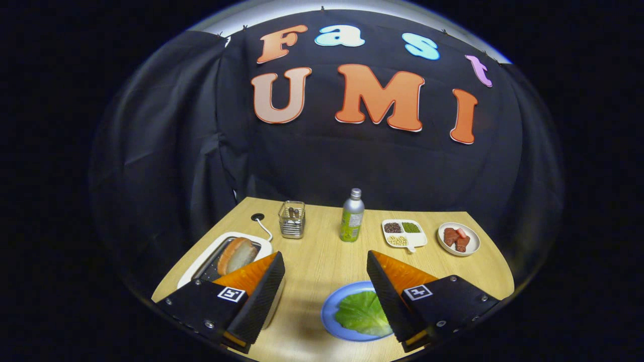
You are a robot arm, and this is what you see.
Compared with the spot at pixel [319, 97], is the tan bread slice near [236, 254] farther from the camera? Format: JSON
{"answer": false}
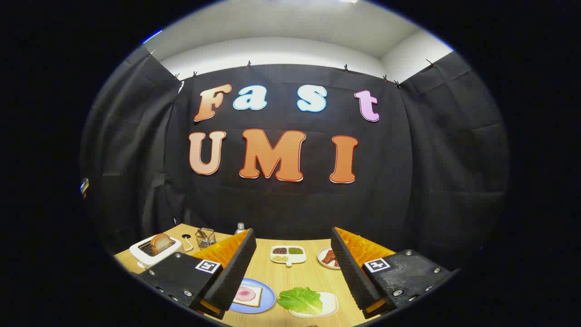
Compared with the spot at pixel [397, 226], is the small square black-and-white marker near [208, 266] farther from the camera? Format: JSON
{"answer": false}
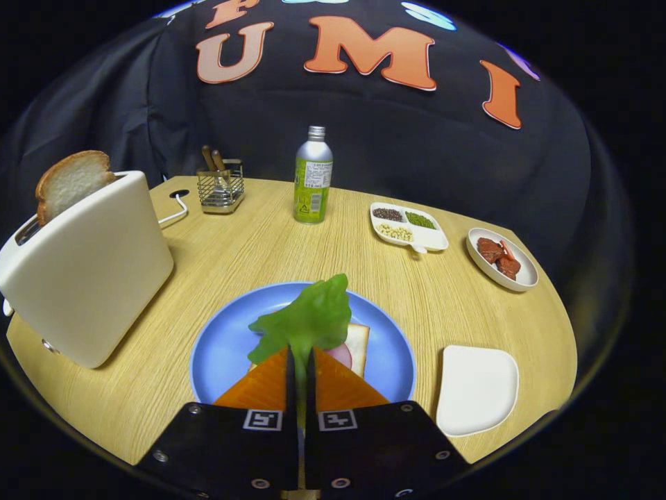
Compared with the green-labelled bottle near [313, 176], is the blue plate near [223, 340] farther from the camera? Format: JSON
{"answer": false}
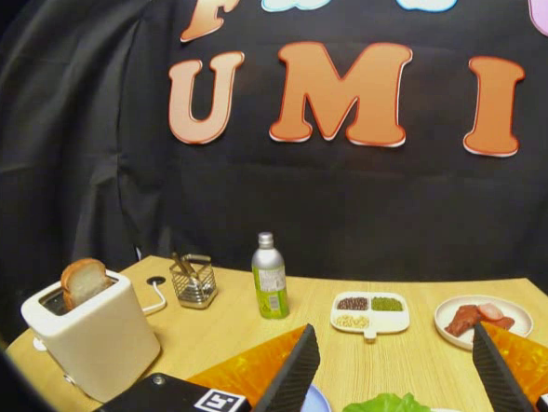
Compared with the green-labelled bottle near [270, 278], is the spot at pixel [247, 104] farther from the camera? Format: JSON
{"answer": true}
